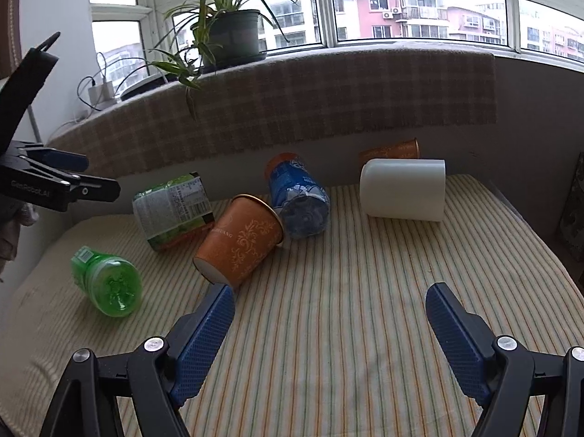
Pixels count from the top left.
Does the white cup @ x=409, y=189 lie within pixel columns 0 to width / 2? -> no
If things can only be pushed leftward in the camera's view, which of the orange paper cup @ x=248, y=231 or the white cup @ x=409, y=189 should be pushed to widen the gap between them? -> the orange paper cup
